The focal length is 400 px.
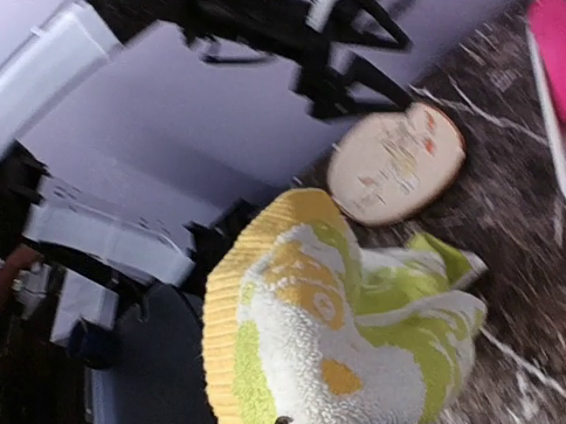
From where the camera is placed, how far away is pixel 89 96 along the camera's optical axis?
0.54 meters

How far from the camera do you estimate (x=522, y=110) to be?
1.499 feet

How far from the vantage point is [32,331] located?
1.08 meters

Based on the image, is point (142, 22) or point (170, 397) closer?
point (142, 22)

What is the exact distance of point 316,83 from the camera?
1.054 feet

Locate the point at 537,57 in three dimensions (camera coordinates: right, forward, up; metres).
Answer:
(0.296, 0.382, 0.186)

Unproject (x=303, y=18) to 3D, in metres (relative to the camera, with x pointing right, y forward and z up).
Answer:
(0.015, 0.304, 0.160)

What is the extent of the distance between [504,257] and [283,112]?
41.3cm

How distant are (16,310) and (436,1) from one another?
4.737ft

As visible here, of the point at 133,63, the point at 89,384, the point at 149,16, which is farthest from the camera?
the point at 89,384

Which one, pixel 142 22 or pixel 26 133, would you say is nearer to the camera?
pixel 142 22

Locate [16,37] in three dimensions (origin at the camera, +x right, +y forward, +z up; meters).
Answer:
(-0.397, 0.470, 0.261)

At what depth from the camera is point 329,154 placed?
650 millimetres

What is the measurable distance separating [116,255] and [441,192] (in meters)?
0.40

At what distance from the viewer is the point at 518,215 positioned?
1.296ft

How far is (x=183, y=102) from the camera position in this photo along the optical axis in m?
0.59

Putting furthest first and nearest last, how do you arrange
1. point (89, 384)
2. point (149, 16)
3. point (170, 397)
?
point (89, 384) → point (170, 397) → point (149, 16)

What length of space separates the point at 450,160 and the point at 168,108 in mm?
416

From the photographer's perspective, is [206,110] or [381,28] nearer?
[381,28]

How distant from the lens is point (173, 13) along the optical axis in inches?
11.11

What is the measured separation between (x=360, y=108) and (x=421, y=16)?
0.40m

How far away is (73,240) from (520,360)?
18.59 inches

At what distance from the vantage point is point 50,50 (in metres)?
0.27
